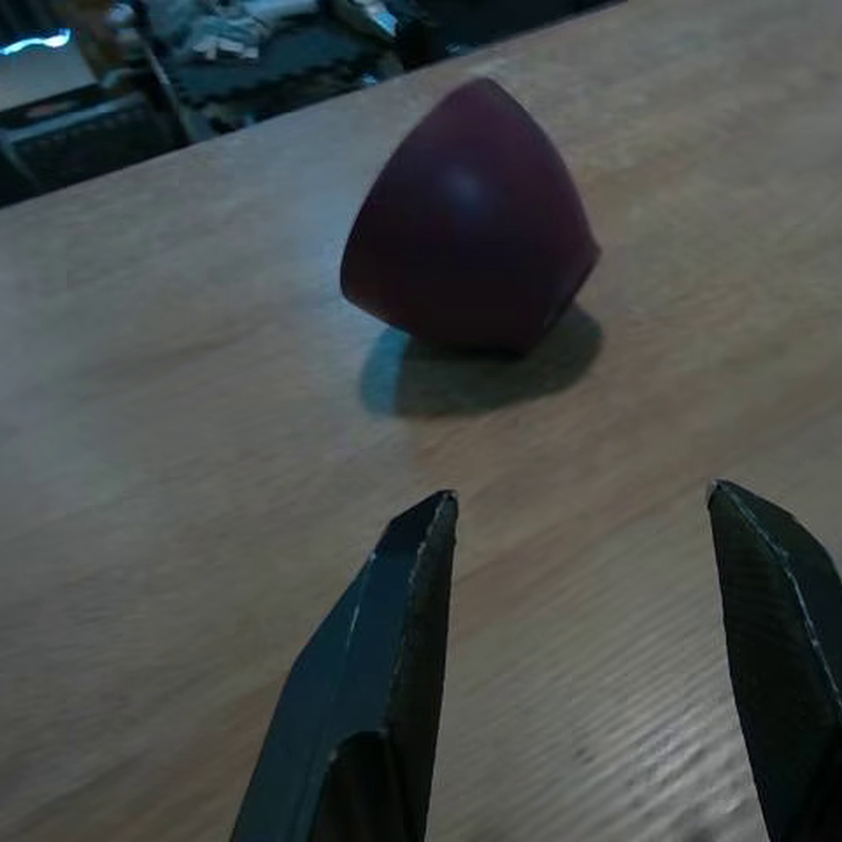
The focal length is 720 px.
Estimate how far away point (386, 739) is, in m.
0.065
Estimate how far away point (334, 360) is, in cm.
26.4
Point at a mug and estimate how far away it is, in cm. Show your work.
Pixel: (467, 221)
Edge pixels: (383, 166), (578, 291)
Span in pixels = √((578 − 383)² + (291 − 166)²) = 232 px
Real span ≈ 7.3 cm
Depth = focal length × real span ÷ span in pixels = 720 × 7.3 ÷ 232 = 22.7 cm
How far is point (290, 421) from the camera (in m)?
0.244
